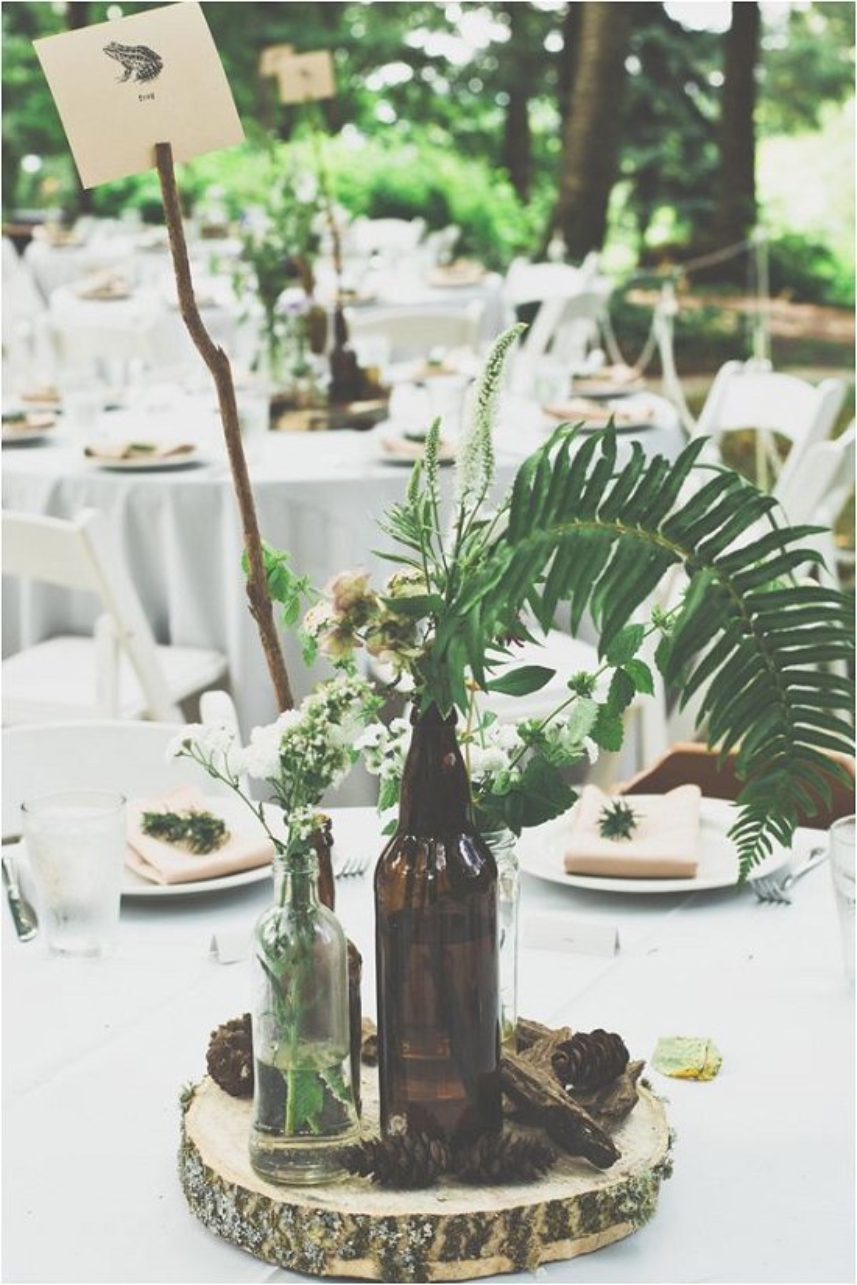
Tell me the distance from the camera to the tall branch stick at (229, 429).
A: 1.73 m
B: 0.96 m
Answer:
A: 1.73 m
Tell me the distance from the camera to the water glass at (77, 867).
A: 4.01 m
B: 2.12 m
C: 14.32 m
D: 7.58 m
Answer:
B: 2.12 m
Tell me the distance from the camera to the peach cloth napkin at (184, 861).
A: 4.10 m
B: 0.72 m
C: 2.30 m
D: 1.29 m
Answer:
C: 2.30 m
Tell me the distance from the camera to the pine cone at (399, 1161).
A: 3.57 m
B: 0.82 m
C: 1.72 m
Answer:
C: 1.72 m
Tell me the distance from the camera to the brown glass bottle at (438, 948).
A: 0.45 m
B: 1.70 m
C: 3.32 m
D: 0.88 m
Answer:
B: 1.70 m
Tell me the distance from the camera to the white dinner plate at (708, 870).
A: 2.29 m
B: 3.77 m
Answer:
A: 2.29 m
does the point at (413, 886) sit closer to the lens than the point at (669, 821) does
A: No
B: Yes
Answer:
B: Yes
